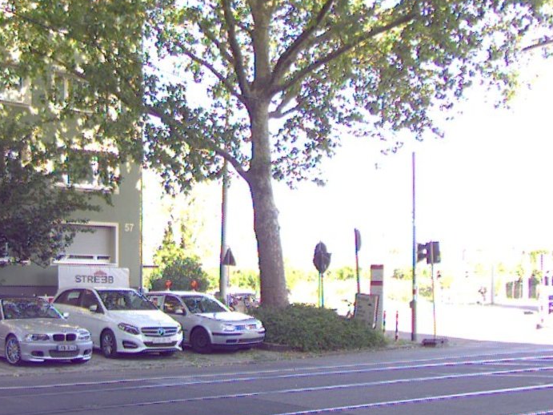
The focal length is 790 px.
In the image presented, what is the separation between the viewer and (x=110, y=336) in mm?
17017

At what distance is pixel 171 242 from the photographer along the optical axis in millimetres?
66910

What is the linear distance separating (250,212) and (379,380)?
1133 centimetres

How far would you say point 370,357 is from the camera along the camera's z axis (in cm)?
1635

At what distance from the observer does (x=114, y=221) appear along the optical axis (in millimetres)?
31773

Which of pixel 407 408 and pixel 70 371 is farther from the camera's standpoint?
pixel 70 371

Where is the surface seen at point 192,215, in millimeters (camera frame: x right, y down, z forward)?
(-6994, 550, 65956)

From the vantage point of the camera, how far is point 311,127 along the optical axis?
2638 centimetres

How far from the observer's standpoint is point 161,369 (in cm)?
1336

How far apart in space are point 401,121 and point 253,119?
679 centimetres

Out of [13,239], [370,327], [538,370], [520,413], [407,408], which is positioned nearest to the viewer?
[520,413]

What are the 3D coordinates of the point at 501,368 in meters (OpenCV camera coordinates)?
(3.83, 2.73, 14.77)

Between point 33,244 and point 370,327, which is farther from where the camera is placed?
point 33,244

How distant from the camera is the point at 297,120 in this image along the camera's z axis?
2597 centimetres

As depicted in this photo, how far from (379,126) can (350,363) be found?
14075 mm

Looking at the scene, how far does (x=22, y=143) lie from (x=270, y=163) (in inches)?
329

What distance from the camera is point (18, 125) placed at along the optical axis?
25989 mm

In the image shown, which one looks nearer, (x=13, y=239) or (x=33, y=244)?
(x=33, y=244)

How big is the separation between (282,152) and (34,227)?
8.75 metres

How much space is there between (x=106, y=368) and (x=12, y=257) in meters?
16.0

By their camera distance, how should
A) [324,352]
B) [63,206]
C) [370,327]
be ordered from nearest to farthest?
1. [324,352]
2. [370,327]
3. [63,206]

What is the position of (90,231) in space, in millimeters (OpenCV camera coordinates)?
(-7471, 850, 31252)

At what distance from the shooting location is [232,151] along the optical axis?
77.1 feet
